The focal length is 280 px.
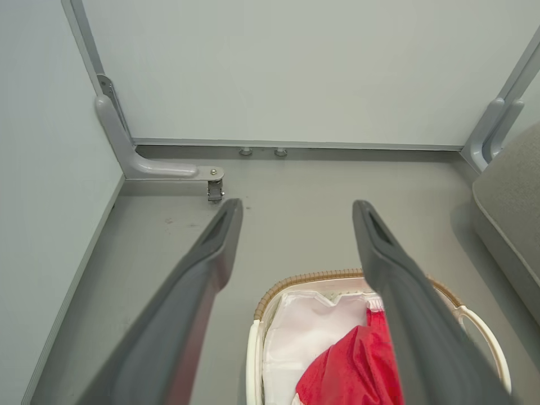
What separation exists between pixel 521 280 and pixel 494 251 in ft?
0.253

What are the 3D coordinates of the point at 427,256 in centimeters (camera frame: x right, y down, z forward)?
(35.7, 12.1, 59.5)

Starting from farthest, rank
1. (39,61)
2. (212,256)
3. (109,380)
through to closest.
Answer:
(39,61), (212,256), (109,380)

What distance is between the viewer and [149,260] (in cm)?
56.3

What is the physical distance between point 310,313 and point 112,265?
39.2 cm

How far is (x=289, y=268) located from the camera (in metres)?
0.563

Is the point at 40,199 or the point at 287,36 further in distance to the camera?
the point at 287,36

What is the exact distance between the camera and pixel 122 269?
54.8cm

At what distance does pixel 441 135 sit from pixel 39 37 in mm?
880

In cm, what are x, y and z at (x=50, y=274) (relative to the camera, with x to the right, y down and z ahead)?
(-29.8, 9.9, 38.8)

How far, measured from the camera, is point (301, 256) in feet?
1.912

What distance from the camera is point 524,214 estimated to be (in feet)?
1.482

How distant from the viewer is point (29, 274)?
35.0 cm

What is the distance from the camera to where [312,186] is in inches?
28.72

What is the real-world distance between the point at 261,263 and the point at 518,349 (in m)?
0.508

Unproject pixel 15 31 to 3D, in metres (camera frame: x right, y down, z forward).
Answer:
(-0.292, -0.195, 0.309)

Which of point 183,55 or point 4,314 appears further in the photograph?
point 183,55

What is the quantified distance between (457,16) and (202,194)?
686 millimetres

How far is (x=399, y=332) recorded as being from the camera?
6.7 cm

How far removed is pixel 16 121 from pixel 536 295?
0.819 metres

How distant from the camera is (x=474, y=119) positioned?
70.6 centimetres

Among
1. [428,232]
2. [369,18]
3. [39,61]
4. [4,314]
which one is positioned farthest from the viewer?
[428,232]

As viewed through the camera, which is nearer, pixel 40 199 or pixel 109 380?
pixel 109 380
